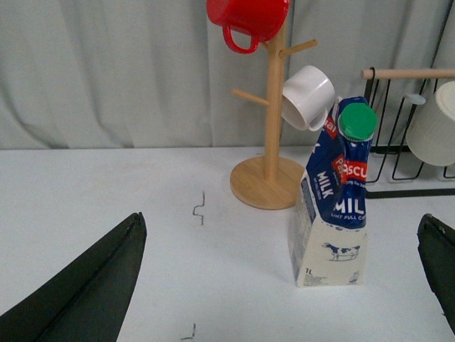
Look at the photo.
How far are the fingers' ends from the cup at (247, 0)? 28.5cm
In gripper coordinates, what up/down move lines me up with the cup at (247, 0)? up by 2.9cm
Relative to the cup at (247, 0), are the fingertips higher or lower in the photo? lower
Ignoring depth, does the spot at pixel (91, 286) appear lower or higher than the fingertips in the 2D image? lower
